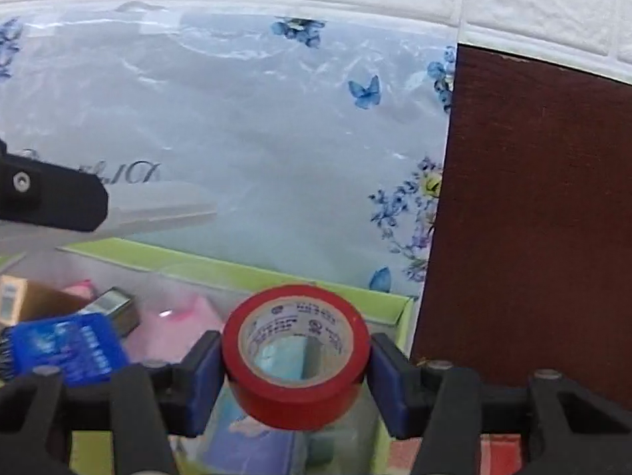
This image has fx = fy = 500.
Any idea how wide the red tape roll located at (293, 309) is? About 0.038 metres.
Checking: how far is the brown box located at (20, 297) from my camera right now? About 0.262 metres.
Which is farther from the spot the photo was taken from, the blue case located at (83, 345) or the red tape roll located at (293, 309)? The blue case.
